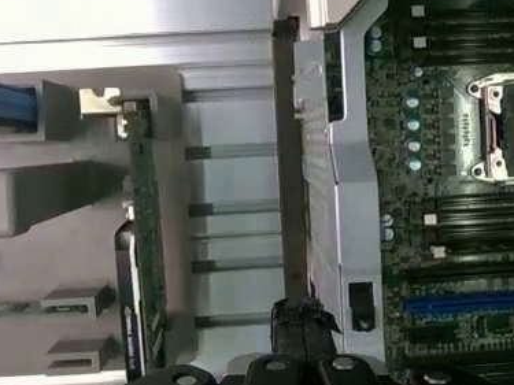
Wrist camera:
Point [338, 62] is 15.2 centimeters above the table.
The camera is 37.8 centimeters above the table.
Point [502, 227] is 1.9 centimeters above the table.
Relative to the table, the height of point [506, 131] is 1.9 centimeters.
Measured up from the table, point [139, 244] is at 7.9 centimeters.
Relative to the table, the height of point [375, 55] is 1.8 centimeters.
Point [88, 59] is 0.0 centimeters above the table.
